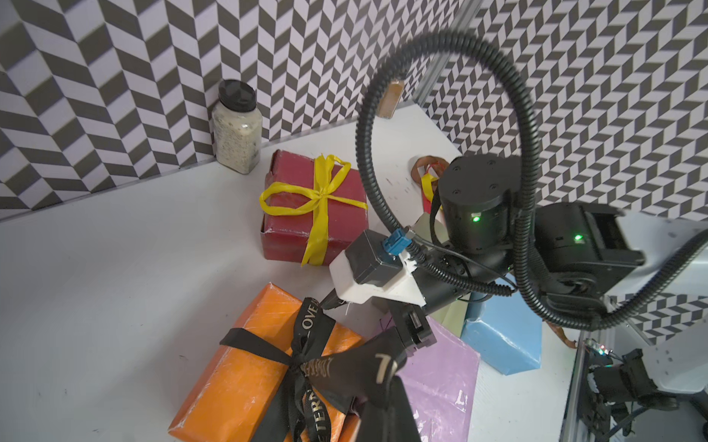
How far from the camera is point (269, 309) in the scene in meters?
0.262

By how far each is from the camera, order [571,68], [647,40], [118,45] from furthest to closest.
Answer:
[571,68]
[647,40]
[118,45]

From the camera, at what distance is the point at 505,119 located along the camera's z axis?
679mm

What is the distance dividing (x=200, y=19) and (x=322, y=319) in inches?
13.55

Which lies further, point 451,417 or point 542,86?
point 542,86

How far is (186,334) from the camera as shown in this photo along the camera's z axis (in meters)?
0.297

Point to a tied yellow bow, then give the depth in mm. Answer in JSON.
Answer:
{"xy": [319, 197], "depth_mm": 358}

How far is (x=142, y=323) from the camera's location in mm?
291

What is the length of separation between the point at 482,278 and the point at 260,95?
40.6 centimetres

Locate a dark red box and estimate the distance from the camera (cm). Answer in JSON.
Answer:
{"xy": [296, 232], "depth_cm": 32.7}

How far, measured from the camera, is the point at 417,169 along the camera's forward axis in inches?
23.76

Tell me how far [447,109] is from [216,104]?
656 millimetres

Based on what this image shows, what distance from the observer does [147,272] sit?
31.8 cm

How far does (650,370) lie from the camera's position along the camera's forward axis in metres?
0.374

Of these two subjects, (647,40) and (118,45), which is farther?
(647,40)

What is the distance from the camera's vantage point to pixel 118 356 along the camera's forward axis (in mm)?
270

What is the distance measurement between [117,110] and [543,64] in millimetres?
797

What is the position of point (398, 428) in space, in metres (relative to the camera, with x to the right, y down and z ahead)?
(0.012, 0.051, 0.064)

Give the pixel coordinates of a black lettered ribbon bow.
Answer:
[299, 361]

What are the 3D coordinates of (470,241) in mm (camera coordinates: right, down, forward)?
(98, 16, 207)
